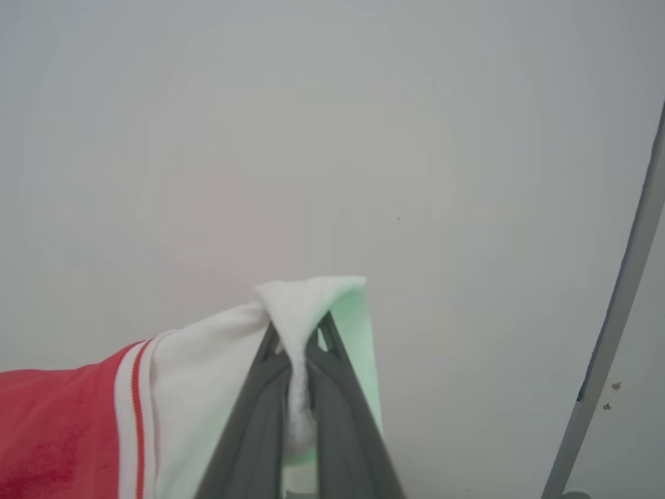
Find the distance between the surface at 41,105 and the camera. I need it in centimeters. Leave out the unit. 41.9
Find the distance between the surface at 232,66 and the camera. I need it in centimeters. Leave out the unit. 38.8
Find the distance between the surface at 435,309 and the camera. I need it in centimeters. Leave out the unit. 44.6
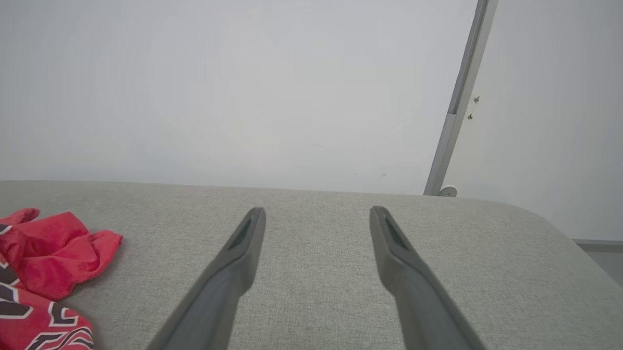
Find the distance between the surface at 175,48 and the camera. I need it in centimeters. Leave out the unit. 47.4
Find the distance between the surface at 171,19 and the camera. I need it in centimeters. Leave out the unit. 45.0
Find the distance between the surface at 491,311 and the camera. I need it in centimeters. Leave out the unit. 24.9
